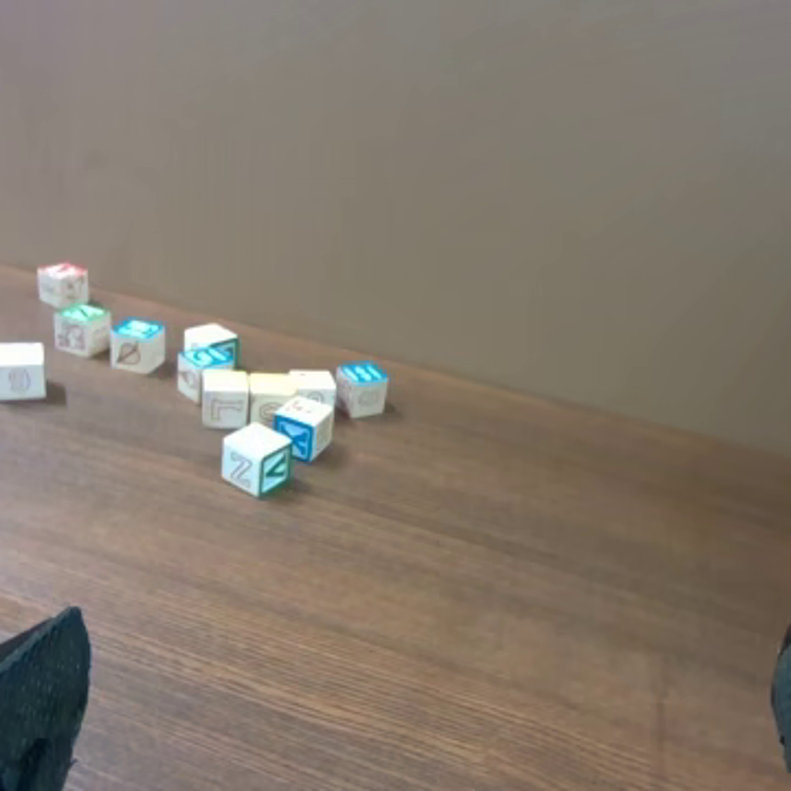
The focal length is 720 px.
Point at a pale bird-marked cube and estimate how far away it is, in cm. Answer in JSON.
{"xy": [255, 458], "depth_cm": 41.9}
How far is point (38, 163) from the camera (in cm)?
65.2
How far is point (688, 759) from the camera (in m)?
0.32
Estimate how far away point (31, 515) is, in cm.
38.0
